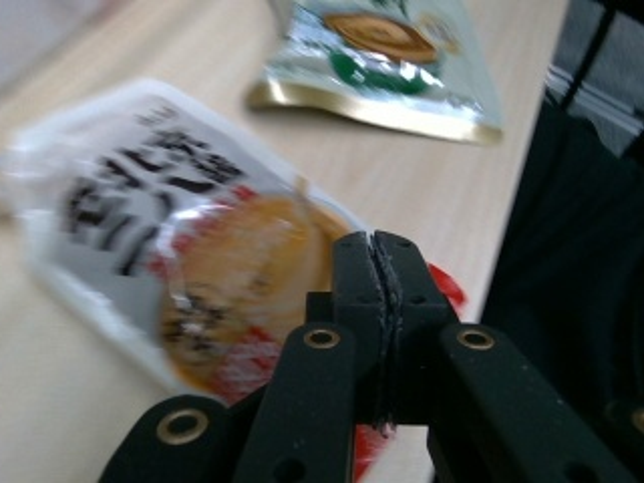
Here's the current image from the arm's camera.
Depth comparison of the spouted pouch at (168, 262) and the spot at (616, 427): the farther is the spouted pouch at (168, 262).
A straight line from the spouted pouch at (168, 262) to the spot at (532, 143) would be twenty-six centimetres long.
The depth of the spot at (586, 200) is twenty-nine centimetres.
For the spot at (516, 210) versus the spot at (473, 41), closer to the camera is the spot at (473, 41).
